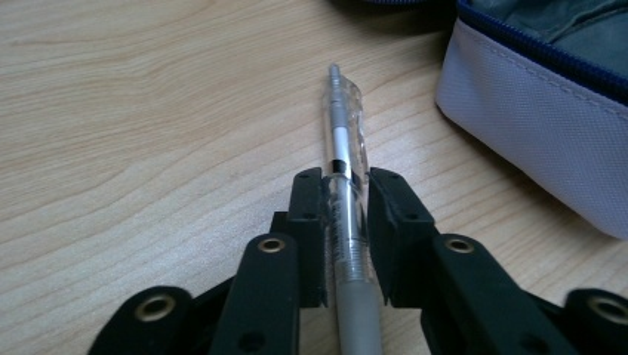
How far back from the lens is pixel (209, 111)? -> 14 centimeters.
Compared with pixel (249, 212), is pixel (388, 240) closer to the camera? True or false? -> True.
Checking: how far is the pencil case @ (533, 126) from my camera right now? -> 10 centimeters.
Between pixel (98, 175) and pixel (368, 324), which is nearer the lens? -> Pixel (368, 324).
